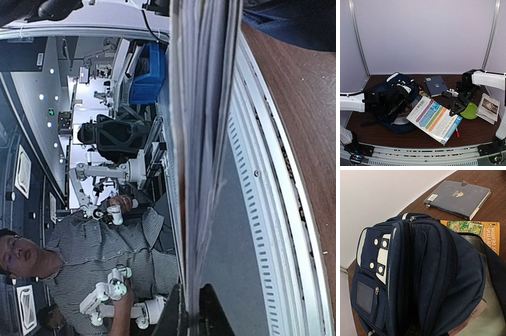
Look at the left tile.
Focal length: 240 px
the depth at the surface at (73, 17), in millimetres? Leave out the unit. 621
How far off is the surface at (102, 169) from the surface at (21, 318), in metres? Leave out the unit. 3.842
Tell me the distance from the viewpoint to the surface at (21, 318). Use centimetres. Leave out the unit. 295.0
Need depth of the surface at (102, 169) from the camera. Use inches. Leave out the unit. 43.7
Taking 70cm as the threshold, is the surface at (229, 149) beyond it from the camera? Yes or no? no
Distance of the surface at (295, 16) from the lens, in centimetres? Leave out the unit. 15.1
